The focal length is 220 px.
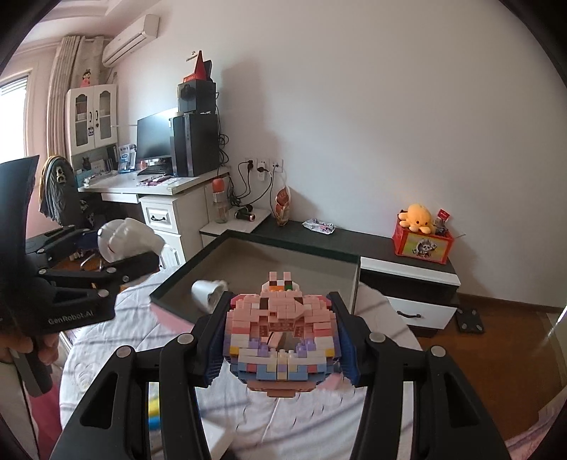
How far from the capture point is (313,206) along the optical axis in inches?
52.12

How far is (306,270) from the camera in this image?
426 mm

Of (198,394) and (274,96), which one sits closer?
(198,394)

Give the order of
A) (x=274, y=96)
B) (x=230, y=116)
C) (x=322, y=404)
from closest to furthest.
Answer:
1. (x=322, y=404)
2. (x=274, y=96)
3. (x=230, y=116)

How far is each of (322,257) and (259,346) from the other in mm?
336

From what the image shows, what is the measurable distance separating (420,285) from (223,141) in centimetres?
147.0

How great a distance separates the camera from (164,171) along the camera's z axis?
50.52 inches

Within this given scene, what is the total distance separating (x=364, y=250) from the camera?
1097mm

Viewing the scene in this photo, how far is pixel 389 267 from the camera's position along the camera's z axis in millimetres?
962

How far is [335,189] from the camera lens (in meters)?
1.224

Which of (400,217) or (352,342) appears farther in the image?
(400,217)

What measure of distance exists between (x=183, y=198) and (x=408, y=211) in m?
1.168

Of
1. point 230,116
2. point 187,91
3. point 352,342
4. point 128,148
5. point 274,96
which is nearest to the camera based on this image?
point 352,342

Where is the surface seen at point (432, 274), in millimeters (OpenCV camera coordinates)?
(771, 161, 894)

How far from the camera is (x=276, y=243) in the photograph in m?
0.430

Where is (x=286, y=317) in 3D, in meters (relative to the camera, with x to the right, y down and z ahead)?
(0.003, 0.031, 0.088)

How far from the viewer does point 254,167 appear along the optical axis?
1.328m

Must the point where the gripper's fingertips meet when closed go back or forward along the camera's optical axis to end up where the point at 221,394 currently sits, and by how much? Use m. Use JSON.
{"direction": "forward", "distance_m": 0.080}

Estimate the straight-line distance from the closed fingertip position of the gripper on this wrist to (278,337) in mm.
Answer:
131

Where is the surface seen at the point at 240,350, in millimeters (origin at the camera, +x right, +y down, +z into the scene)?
(-15, 43, 78)

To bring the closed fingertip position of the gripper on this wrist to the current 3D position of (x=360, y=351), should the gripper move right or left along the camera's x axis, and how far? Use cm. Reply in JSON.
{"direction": "right", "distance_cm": 2.9}

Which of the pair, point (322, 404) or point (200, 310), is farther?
point (200, 310)

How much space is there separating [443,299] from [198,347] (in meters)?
1.234

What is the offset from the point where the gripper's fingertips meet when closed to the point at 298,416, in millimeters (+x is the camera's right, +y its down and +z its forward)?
(20, 158, 58)

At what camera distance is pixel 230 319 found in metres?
0.091

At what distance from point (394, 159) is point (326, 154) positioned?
1.274ft

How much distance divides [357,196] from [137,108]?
6.644ft
